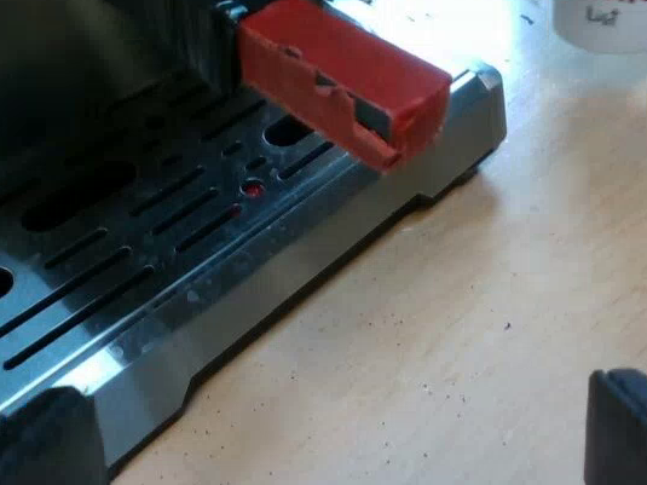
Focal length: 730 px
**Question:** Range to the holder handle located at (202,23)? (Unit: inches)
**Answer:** About 6.6 inches.

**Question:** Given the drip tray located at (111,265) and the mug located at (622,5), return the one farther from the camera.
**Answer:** The mug.

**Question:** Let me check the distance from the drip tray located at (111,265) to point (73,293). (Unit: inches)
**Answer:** About 0.8 inches.

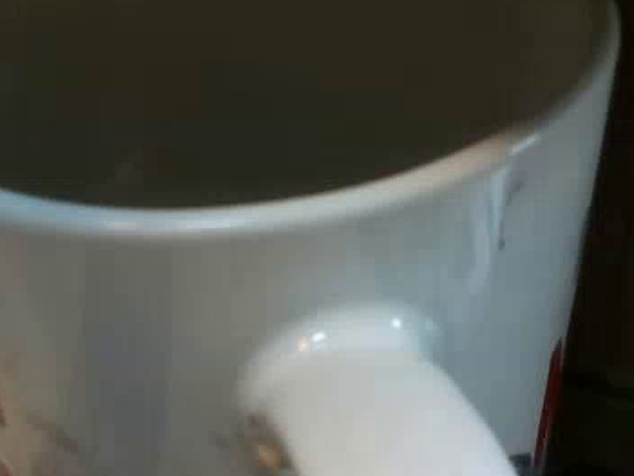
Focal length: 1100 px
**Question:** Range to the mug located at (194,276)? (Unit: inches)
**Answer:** About 3.8 inches.

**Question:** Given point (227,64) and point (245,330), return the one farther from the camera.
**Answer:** Point (227,64).

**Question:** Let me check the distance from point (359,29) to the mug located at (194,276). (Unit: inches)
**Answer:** About 3.2 inches.

